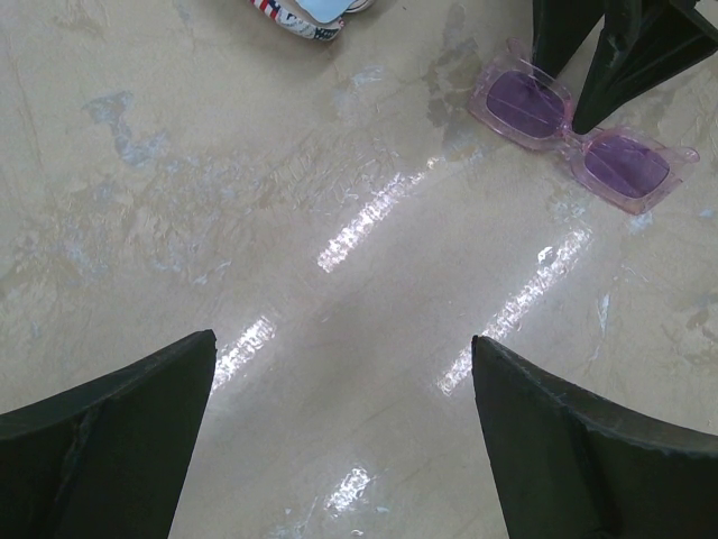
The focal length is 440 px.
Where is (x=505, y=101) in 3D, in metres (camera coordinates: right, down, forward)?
(0.096, -0.118, 0.301)

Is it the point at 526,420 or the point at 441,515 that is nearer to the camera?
the point at 526,420

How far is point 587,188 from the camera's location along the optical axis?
0.978 feet

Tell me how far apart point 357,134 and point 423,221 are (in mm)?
74

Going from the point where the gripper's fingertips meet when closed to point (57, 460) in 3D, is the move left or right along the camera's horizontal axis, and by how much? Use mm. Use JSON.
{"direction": "left", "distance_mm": 42}

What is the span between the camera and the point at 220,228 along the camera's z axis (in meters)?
0.29

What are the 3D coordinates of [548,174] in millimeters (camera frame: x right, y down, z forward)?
(124, -67, 298)

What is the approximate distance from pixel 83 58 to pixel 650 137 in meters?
0.40

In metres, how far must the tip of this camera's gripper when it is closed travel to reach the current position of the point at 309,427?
0.15

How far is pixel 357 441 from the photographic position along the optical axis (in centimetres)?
27.7

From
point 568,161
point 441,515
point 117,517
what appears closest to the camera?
point 117,517

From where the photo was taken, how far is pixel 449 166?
296 mm

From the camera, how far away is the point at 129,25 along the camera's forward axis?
29.7 cm

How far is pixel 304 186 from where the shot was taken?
0.29m

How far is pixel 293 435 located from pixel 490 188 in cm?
20.7

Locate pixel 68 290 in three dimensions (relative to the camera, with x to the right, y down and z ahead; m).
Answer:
(-0.192, 0.011, 0.279)

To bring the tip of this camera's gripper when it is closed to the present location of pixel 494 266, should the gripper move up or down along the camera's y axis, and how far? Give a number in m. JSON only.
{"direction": "up", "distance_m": 0.029}

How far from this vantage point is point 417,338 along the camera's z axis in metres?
0.28

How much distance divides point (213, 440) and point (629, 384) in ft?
0.89

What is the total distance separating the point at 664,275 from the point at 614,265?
0.118ft

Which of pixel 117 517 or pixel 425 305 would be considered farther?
pixel 425 305

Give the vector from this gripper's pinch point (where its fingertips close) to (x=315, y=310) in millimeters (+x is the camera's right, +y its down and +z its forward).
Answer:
(-24, 0, 135)

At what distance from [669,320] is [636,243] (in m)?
0.06

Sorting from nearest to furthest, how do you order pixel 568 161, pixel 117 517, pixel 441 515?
pixel 117 517 → pixel 441 515 → pixel 568 161

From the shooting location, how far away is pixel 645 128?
0.997 ft

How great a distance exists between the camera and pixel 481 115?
300 millimetres

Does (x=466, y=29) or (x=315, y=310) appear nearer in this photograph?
(x=315, y=310)
